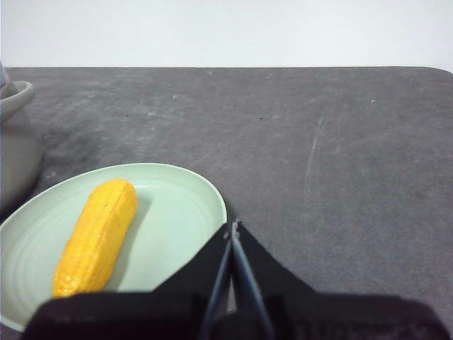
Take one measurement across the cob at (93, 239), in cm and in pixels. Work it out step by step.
True size ~ 3.9 cm
Edge pixels: (73, 231), (119, 250)
Size in pixels = sqrt((119 - 73)**2 + (250 - 231)**2) = 50 px
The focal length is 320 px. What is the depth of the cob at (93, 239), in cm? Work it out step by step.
Distance = focal length * true size / size in pixels = 320 * 3.9 / 50 = 25.0 cm
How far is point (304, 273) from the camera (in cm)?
25.9
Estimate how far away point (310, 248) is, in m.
0.281
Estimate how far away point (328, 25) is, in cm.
68.2
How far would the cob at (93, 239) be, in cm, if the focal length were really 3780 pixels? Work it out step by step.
Distance = focal length * true size / size in pixels = 3780 * 3.9 / 50 = 294.8 cm
